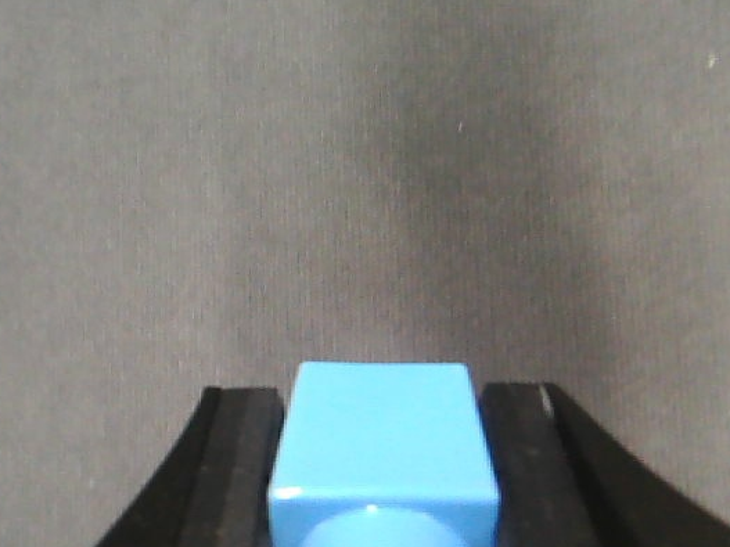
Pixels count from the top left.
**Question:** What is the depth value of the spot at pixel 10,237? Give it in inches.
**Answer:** Approx. 10.7 inches.

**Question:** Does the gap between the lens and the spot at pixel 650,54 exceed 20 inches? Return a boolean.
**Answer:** False

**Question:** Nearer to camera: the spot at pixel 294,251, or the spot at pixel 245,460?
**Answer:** The spot at pixel 245,460.

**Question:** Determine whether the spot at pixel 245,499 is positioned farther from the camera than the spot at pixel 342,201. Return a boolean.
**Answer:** False

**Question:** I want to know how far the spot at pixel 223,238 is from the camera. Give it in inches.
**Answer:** Approx. 10.1 inches.

